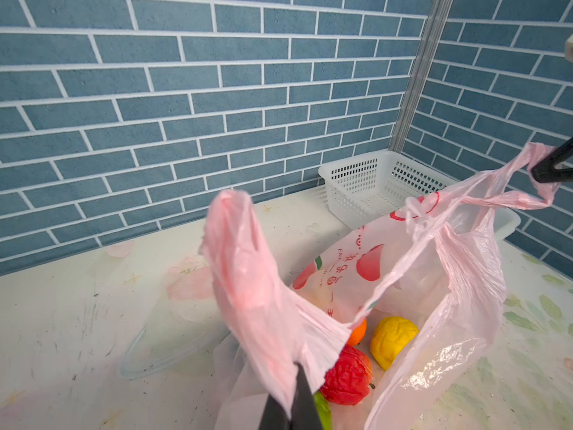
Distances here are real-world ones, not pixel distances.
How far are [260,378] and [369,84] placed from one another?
767 mm

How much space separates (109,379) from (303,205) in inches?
19.52

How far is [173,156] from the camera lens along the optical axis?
530mm

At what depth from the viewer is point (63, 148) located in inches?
17.20

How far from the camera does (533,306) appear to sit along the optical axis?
17.45 inches

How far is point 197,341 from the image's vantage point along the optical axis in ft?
1.21

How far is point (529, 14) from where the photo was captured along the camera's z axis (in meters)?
0.53

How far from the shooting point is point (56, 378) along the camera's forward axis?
0.32 m

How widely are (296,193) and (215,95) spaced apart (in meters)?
0.31

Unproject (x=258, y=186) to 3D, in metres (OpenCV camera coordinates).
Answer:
(-0.080, -0.071, 0.676)

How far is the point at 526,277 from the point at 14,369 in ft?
2.98

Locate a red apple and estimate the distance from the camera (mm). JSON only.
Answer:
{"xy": [347, 376], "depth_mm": 258}

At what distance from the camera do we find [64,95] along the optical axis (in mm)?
406

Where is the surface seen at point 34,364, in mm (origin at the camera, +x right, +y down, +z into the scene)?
(-356, 196, 330)

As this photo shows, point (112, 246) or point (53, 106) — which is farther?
point (112, 246)

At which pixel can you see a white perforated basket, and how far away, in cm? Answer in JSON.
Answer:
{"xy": [362, 186], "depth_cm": 69.5}

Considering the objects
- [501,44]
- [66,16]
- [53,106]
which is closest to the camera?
[66,16]

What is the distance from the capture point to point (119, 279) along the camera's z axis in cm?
45.4

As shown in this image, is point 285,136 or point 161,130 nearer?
point 161,130
